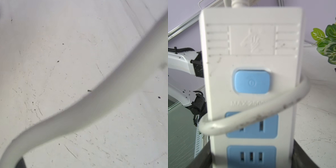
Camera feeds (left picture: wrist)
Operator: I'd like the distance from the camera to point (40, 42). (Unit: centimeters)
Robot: I'd estimate 41.8 centimeters.
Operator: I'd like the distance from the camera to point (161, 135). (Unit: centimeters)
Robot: It's roughly 33.5 centimeters from the lens.
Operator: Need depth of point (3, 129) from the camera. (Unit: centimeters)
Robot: It's roughly 29.9 centimeters from the lens.
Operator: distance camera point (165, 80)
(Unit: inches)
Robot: The camera is 15.4 inches from point (165, 80).
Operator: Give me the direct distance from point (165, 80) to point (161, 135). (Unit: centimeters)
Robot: That's roughly 9.4 centimeters.
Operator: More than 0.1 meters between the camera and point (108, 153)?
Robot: Yes
